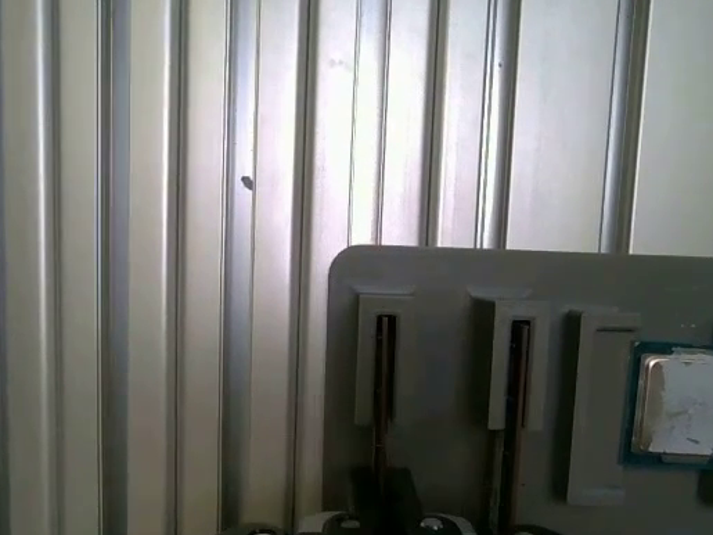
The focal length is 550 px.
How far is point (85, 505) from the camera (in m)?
0.181
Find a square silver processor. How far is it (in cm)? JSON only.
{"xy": [692, 391], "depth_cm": 15.5}
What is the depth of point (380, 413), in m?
0.162
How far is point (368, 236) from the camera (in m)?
0.170
